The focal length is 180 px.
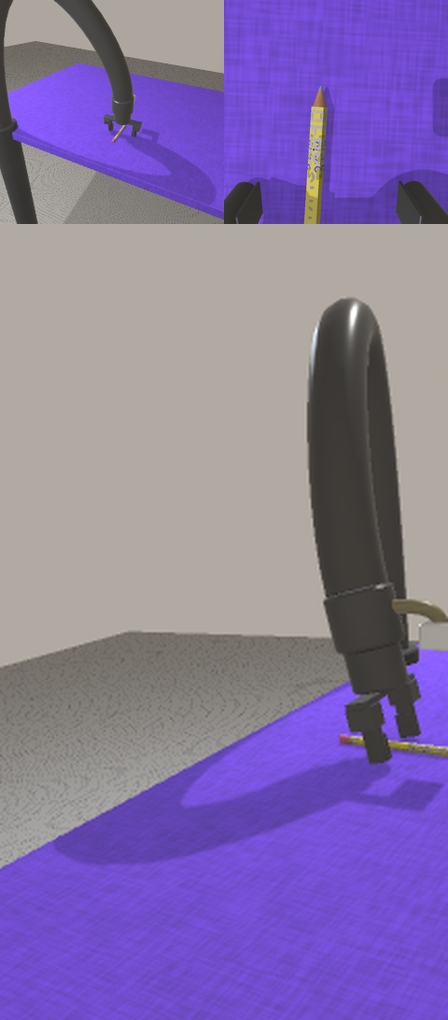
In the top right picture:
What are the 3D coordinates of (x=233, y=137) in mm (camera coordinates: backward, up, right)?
(-101, -15, -59)

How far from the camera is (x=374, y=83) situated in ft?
0.348

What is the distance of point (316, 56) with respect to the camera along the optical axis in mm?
103

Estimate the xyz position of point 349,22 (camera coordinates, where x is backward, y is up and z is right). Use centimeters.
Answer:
(-10.4, 5.1, 0.8)

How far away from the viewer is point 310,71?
103 millimetres

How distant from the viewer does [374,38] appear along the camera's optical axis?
0.105 m

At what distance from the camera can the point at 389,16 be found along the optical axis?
0.106 meters

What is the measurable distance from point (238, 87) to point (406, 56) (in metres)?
0.098

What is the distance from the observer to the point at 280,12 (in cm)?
10.1

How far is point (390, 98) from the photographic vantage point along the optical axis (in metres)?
0.107

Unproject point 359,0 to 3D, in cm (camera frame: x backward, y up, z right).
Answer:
(-10.4, 6.4, 1.3)

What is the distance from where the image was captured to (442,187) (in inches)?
4.35

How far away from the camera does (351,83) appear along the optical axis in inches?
4.14
